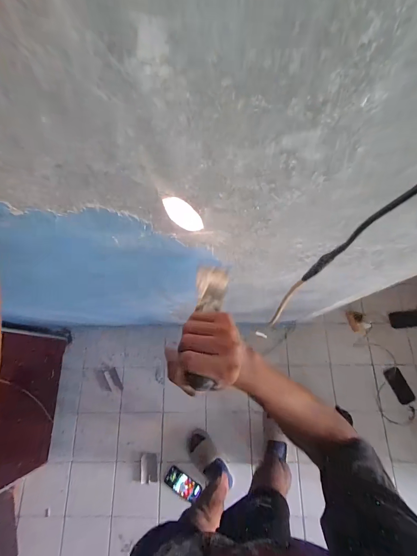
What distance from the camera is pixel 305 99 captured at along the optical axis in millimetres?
175

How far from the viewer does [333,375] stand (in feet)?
4.52

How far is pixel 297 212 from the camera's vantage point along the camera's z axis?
316 mm

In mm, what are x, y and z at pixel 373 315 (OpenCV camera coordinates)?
(899, 203, 1504)

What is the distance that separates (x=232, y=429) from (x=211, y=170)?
1.40 meters

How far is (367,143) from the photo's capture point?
21.2 centimetres

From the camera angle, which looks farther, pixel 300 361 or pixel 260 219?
pixel 300 361

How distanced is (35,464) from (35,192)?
4.896 ft

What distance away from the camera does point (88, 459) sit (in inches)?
52.00

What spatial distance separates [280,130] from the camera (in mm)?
198

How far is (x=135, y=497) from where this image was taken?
1.27 metres

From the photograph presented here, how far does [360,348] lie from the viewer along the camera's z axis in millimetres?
1394

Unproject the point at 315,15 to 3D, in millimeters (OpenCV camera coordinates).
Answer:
(51, -125, 131)

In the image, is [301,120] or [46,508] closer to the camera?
[301,120]

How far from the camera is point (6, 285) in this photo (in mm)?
682

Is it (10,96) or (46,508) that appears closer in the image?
(10,96)

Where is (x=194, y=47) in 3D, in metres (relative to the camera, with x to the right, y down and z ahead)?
(-0.007, -0.120, 0.144)

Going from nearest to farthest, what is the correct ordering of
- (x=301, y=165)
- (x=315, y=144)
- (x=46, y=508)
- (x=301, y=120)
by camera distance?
(x=301, y=120) < (x=315, y=144) < (x=301, y=165) < (x=46, y=508)

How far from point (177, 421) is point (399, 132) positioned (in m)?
1.45

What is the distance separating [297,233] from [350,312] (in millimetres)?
1209

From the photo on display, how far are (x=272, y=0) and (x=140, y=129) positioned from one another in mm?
107

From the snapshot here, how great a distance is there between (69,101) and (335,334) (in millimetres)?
1490

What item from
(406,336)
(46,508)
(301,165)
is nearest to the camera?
(301,165)
